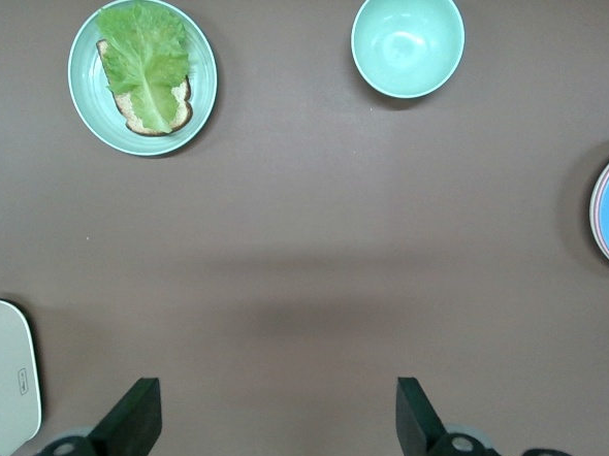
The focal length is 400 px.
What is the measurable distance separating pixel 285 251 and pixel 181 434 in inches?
13.52

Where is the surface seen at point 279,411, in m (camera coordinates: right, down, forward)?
(-0.039, 0.283, 0.610)

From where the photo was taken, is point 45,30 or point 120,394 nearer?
point 45,30

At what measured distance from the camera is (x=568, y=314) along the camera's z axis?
22.43 inches

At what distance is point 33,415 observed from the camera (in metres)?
0.60

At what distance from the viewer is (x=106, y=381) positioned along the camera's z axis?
24.26 inches

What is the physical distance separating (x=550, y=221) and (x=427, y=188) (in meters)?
0.18

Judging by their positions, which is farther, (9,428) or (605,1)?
(9,428)

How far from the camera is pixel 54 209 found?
1.902ft

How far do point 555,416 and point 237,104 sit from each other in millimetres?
653

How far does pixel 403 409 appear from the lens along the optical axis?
137 mm

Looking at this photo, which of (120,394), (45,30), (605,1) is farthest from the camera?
(120,394)

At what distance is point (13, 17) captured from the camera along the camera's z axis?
0.54m

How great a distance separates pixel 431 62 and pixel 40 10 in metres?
0.53

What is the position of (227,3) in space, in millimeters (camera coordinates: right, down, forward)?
(-102, -296, 529)

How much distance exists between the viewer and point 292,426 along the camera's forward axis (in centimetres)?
61.3

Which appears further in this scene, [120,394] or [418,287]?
[120,394]

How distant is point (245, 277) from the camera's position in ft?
1.90

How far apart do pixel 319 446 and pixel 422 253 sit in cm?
34.1

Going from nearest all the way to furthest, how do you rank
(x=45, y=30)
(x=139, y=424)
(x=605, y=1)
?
(x=139, y=424), (x=605, y=1), (x=45, y=30)

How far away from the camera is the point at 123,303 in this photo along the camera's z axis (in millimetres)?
596

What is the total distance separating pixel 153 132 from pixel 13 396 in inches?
16.76

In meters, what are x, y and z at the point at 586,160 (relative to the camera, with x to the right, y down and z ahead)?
(0.382, -0.092, 0.538)
